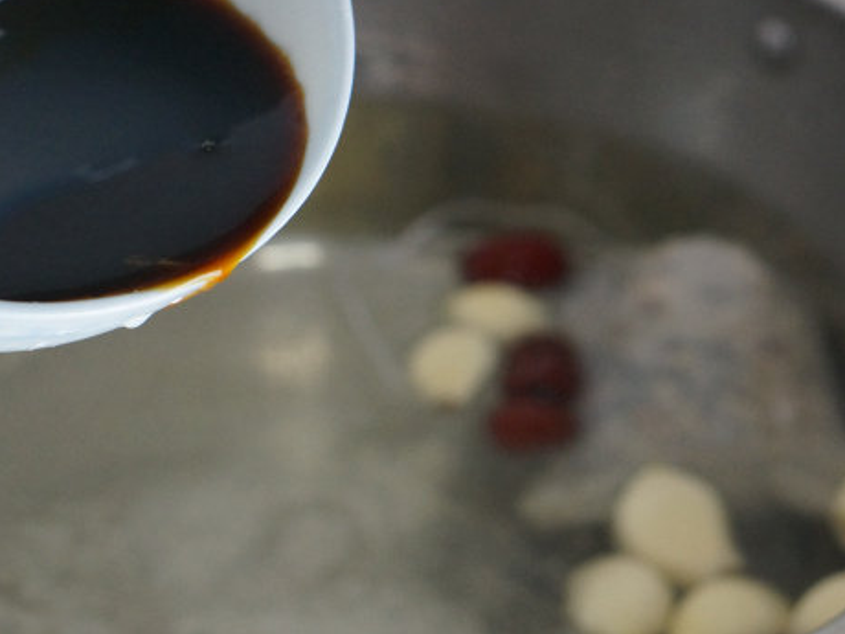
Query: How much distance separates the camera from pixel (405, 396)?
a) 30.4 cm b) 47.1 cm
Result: b
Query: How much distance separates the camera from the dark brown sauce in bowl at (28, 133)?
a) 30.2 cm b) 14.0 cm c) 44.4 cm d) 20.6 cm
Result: a
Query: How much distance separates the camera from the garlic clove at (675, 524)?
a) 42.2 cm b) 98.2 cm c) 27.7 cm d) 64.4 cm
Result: a
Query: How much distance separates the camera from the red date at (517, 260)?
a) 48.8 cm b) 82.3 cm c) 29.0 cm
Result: a
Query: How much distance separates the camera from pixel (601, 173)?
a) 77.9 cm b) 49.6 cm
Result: b
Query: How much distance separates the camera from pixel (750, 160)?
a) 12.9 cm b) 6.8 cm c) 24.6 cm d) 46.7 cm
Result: d
